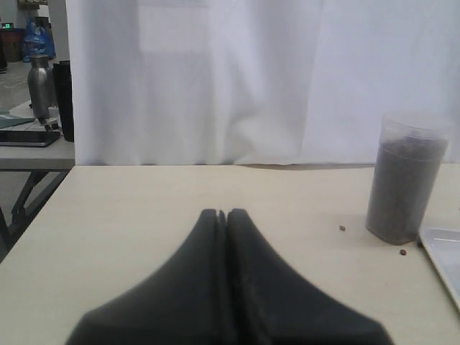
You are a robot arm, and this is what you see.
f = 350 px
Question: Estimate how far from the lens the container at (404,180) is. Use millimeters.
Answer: The depth is 468 millimeters.

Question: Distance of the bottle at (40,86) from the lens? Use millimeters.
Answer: 1035 millimeters, roughly.

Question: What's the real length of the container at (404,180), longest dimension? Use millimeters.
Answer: That's around 187 millimeters.

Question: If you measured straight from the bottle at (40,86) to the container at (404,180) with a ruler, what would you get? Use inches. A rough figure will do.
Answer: Roughly 39 inches.

